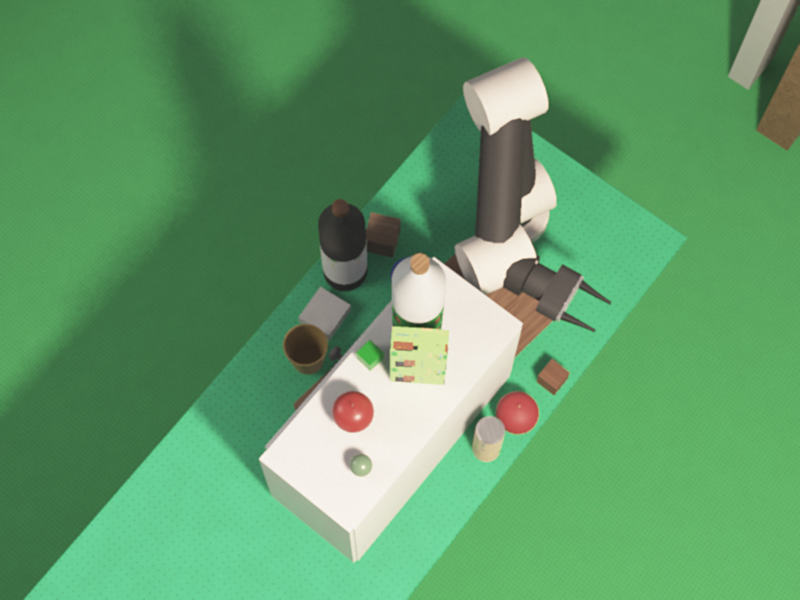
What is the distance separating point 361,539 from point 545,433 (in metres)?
0.948

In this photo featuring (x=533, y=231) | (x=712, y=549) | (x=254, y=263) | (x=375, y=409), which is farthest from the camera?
(x=254, y=263)

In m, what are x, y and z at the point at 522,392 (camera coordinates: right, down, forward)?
(0.232, 0.175, 2.782)

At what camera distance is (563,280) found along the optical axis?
2684mm

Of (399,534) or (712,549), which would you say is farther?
(712,549)

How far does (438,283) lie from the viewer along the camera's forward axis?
2349mm

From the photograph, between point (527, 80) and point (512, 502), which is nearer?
point (527, 80)

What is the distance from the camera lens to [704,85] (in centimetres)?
377.1

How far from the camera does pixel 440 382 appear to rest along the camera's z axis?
2540 millimetres

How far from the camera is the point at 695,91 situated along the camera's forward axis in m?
3.764

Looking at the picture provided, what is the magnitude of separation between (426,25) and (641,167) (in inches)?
26.52

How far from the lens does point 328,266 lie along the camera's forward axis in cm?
281.6

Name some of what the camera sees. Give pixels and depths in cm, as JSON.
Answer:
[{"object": "bottle", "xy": [418, 293], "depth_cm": 233.9}, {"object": "box", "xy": [325, 312], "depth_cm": 286.5}]

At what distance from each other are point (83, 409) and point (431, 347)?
52.84 inches

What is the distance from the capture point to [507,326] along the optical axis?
8.506 feet

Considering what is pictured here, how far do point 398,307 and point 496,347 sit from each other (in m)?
0.254

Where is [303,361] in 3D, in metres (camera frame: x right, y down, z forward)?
(-0.187, 0.119, 2.856)

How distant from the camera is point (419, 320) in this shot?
2.419 meters
